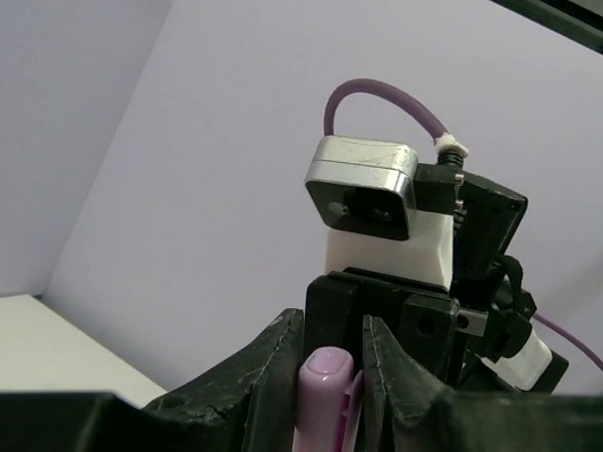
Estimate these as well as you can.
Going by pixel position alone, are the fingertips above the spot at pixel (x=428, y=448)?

yes

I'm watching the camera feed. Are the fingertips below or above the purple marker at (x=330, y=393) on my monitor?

above

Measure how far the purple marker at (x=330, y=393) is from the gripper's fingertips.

0.027 meters

